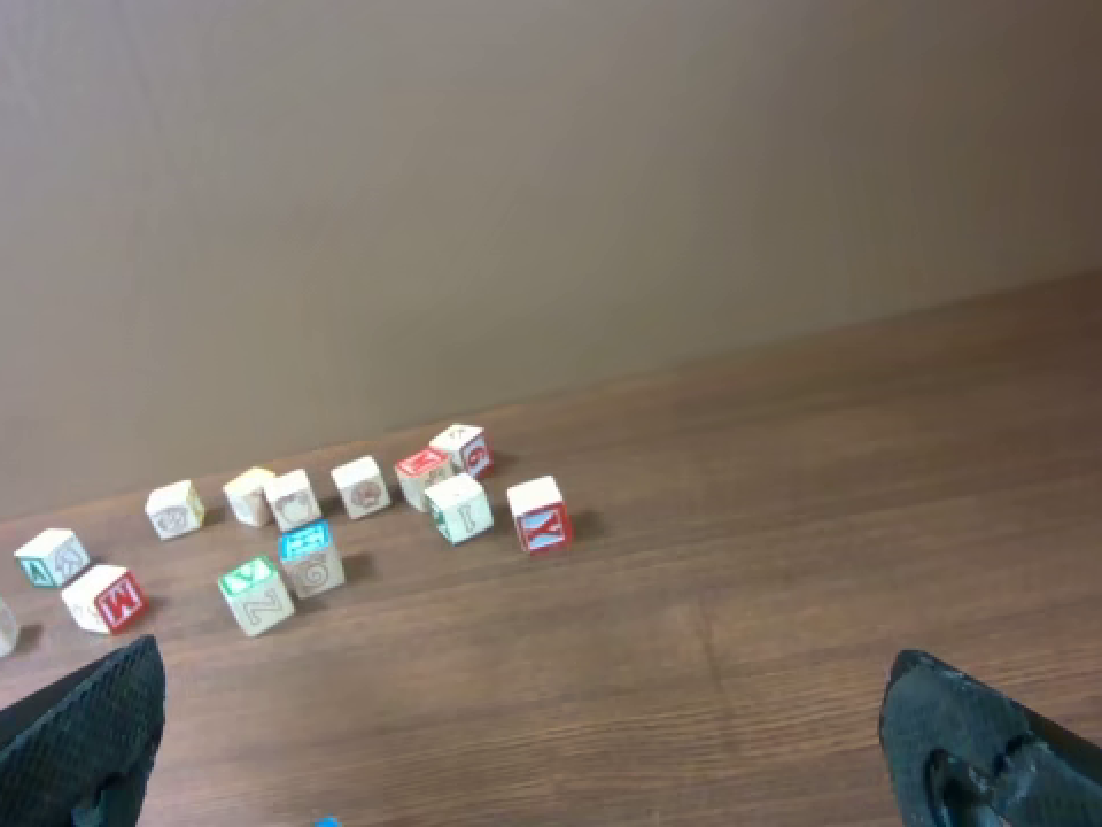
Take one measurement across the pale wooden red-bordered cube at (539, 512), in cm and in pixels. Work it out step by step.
True span ≈ 4.2 cm
Edges: (530, 480), (550, 549)
Apparent span = √((550 - 530)² + (549 - 480)²) = 72 px
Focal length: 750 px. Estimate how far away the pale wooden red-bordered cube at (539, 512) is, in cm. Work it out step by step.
Distance from the camera = focal length · true span / apparent span = 750 · 4.2 / 72 = 43.8 cm
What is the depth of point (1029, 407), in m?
0.452
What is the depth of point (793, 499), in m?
0.425
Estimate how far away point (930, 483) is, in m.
0.408
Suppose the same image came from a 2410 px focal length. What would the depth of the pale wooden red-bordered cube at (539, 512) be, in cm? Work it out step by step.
Distance from the camera = focal length · true span / apparent span = 2410 · 4.2 / 72 = 140.6 cm
